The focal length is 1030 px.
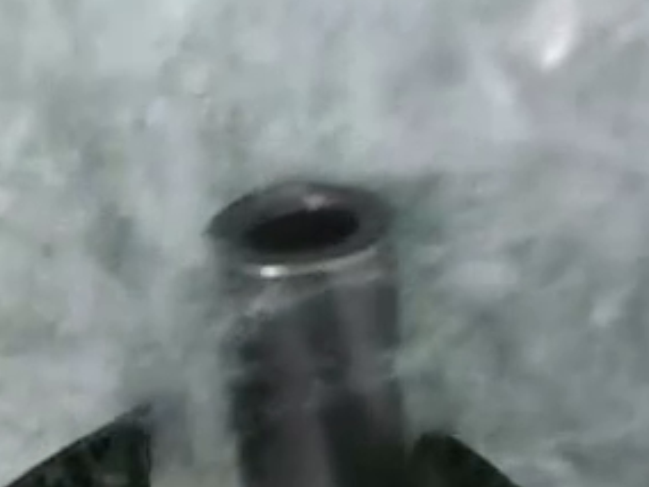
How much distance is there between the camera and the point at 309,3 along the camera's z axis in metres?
0.10

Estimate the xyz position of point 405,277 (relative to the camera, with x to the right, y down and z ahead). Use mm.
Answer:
(9, 4, 111)

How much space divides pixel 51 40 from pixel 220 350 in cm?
3.8

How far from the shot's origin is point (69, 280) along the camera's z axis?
11.1 cm

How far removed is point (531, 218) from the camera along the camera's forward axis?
108 mm

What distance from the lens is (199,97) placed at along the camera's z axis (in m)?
0.10

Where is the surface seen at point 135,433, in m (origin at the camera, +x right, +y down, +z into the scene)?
(-0.022, 0.022, 0.117)

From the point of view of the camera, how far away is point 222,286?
0.11 meters

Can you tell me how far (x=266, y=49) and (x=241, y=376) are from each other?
0.113ft

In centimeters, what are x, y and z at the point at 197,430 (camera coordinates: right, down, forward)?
(-1.5, 2.2, 12.0)

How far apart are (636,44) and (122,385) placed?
0.214 ft

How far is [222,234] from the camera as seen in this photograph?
0.10m

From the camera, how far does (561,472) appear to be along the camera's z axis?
0.12 metres

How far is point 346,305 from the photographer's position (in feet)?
0.33

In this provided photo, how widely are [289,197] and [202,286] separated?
0.01 m

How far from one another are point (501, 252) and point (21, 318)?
53 mm

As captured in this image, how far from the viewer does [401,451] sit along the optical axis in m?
0.12
